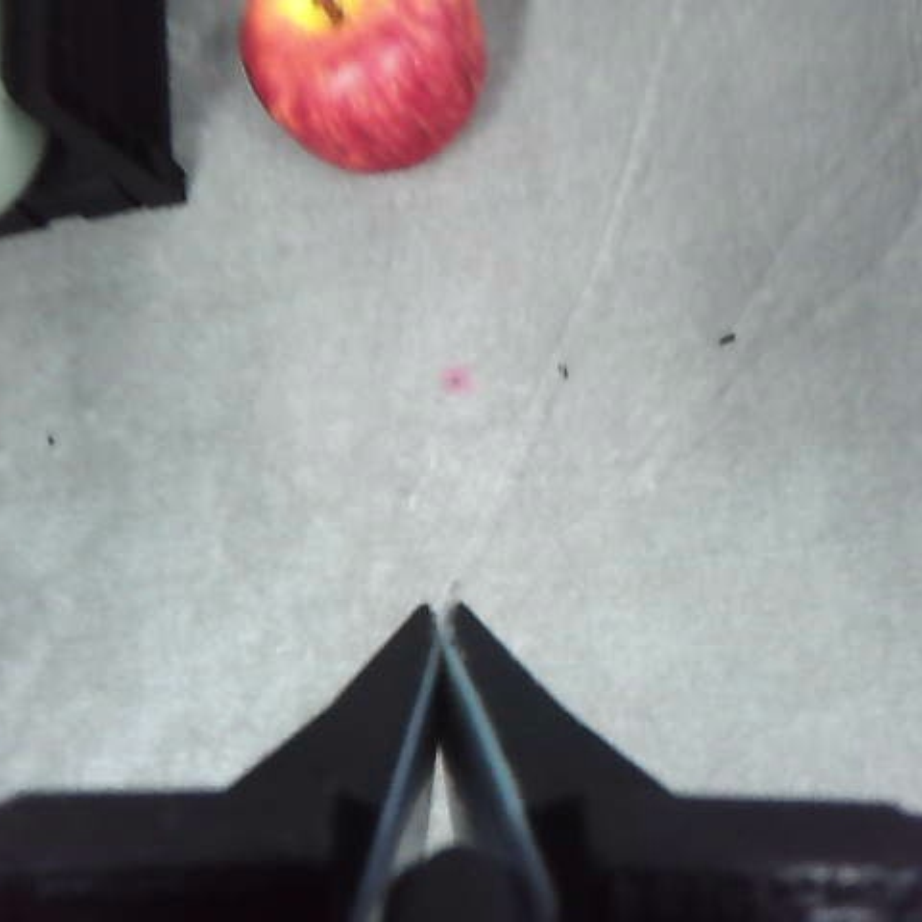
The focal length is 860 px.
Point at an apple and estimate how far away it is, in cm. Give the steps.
Pixel: (373, 81)
Endpoints: (252, 85), (481, 85)
Span in pixels = 481 − 252 = 229 px
True span ≈ 7.2 cm
Distance from the camera = focal length × true span ÷ span in pixels = 860 × 7.2 ÷ 229 = 27.0 cm
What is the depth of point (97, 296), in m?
0.340
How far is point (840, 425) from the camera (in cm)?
27.1
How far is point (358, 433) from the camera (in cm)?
30.8
